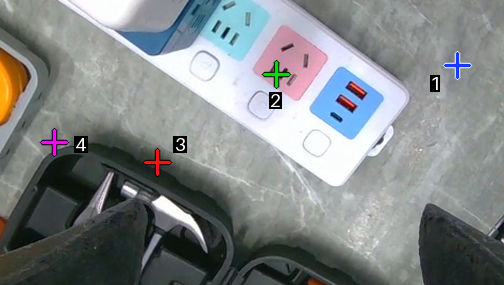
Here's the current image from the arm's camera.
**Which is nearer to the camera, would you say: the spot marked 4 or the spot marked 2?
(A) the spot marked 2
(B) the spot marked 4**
A

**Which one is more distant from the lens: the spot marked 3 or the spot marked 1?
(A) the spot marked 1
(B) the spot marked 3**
B

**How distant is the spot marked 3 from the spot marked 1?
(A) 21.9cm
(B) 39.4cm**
A

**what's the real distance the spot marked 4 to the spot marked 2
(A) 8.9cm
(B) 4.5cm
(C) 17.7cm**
C

